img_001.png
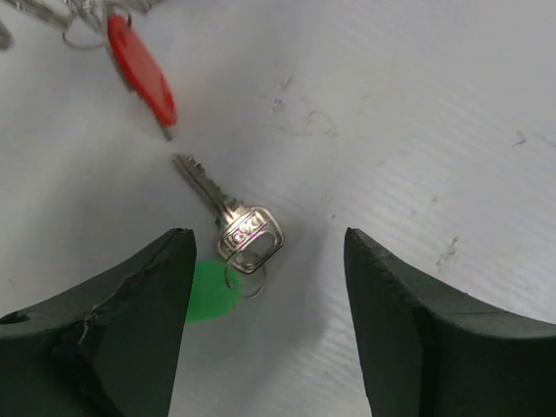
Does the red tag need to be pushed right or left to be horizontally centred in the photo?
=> right
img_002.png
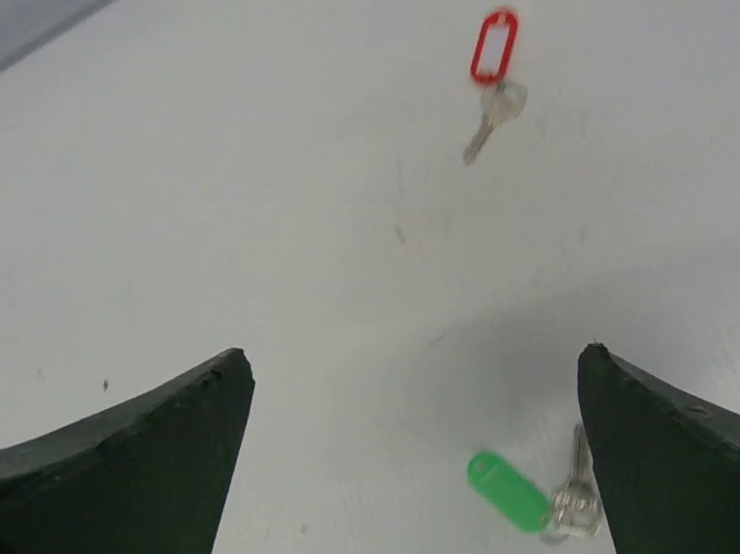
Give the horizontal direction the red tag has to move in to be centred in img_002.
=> left
